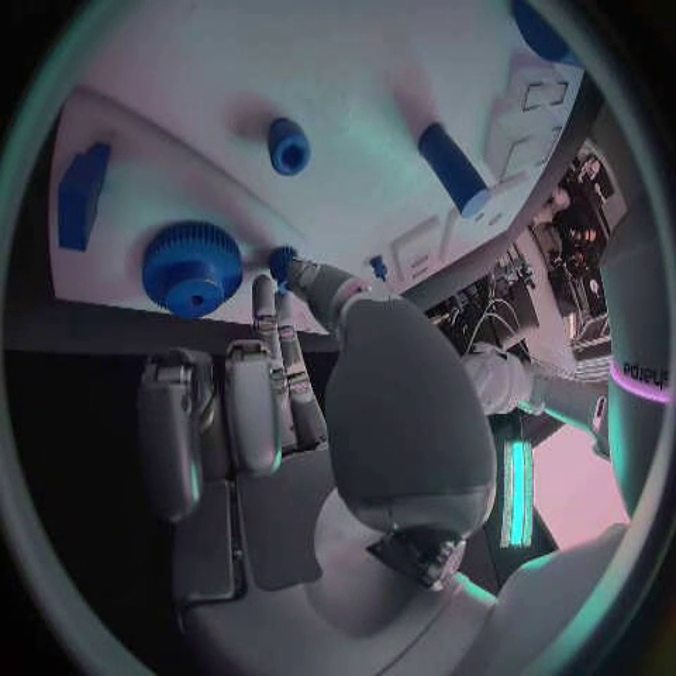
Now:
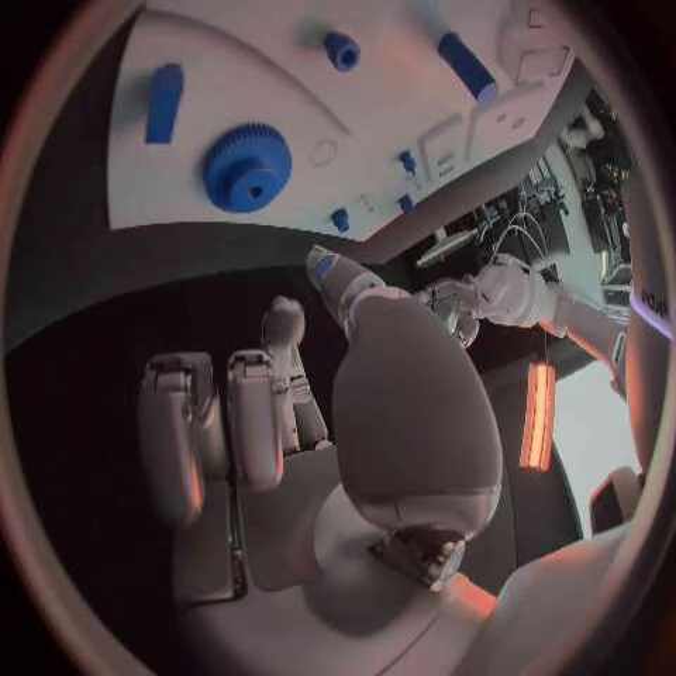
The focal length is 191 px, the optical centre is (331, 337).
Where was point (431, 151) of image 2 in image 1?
[405, 255]
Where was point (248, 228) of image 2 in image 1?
[204, 322]
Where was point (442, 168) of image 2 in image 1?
[416, 270]
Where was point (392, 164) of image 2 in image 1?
[361, 268]
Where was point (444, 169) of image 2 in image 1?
[417, 271]
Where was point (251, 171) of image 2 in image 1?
[189, 279]
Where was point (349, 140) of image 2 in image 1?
[313, 245]
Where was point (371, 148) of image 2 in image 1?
[337, 254]
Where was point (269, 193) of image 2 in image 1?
[213, 303]
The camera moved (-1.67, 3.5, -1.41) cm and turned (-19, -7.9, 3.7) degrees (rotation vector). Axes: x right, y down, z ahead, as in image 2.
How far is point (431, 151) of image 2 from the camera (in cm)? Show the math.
Same point in image 1: (405, 255)
Lens distortion: too large to triangulate
Depth by eye: about 16.0 cm
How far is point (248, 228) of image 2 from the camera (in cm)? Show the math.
Same point in image 1: (204, 322)
Lens distortion: too large to triangulate
Depth by eye: about 19.3 cm
